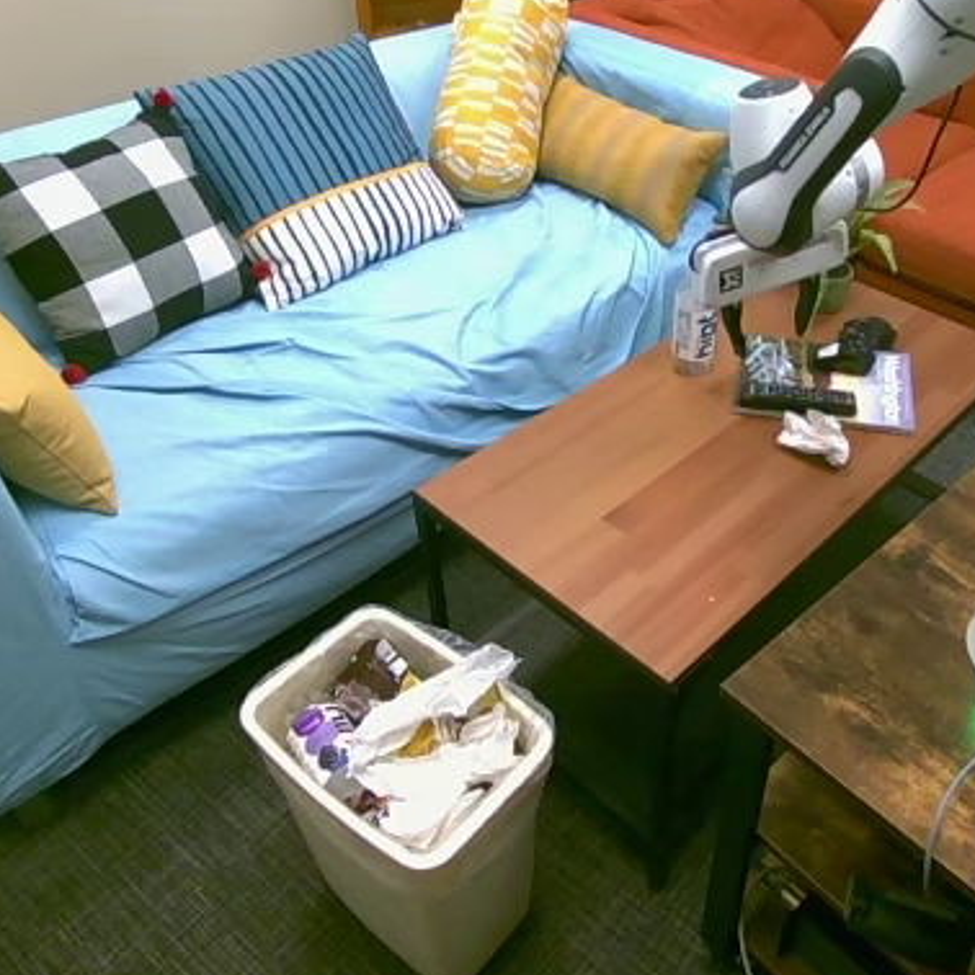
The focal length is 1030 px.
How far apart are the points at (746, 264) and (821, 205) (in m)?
0.194
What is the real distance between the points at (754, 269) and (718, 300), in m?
0.056
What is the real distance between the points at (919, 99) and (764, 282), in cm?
37.1
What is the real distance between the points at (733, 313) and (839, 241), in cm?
15.4
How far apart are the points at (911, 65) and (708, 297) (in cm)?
40.5
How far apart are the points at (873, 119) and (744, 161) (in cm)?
23.8
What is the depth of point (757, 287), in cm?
123.1
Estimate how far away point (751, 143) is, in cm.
110.2
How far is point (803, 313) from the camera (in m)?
1.299
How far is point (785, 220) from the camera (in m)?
1.004
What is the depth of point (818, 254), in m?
1.241
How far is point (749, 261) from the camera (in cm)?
120.7
